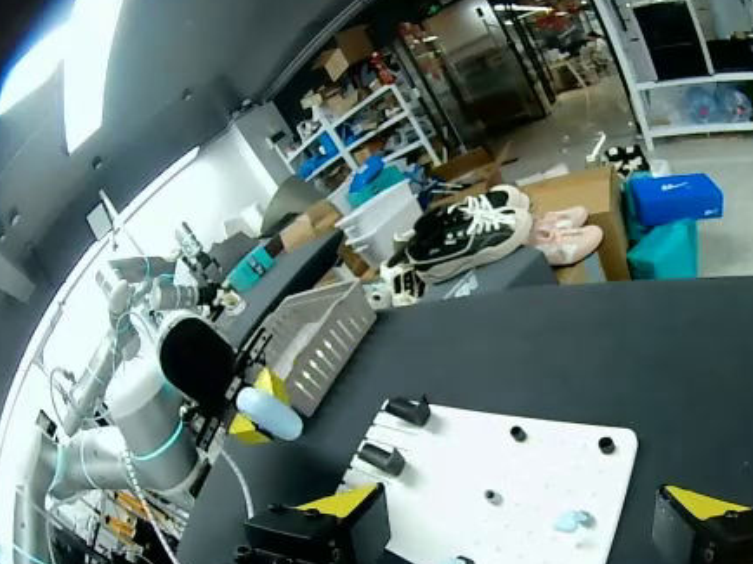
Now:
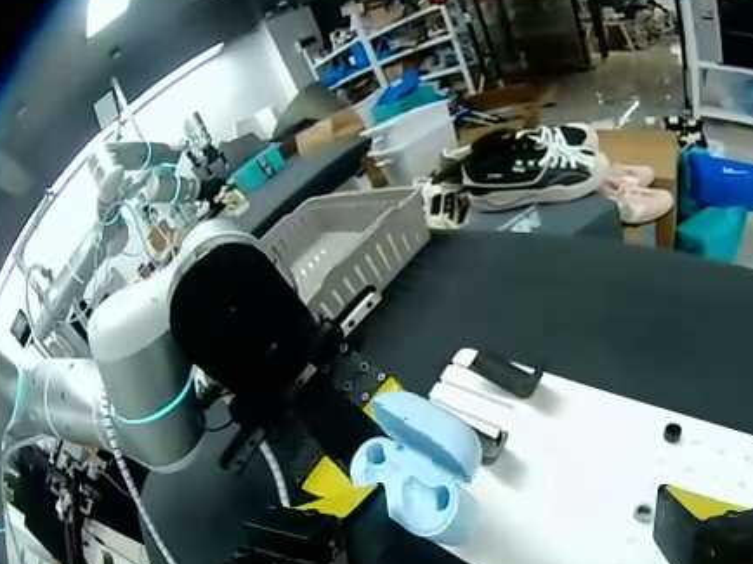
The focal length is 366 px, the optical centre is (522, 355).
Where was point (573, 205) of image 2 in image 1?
[504, 262]
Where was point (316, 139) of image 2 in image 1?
[298, 234]
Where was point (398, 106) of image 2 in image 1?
[368, 191]
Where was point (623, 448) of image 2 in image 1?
[486, 451]
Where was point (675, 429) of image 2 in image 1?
[518, 430]
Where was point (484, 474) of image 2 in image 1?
[394, 482]
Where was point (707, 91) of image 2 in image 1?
[653, 111]
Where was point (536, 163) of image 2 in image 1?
[465, 233]
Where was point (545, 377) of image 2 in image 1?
[434, 408]
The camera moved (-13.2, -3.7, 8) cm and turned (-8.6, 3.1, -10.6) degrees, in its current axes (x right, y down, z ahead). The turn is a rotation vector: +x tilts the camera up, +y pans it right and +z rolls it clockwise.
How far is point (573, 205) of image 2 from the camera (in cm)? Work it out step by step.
Same point in image 1: (504, 262)
Lens distortion: too large to triangulate
Depth ≈ 67.3 cm
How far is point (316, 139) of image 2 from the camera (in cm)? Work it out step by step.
Same point in image 1: (298, 234)
Lens distortion: too large to triangulate
Depth ≈ 168.5 cm
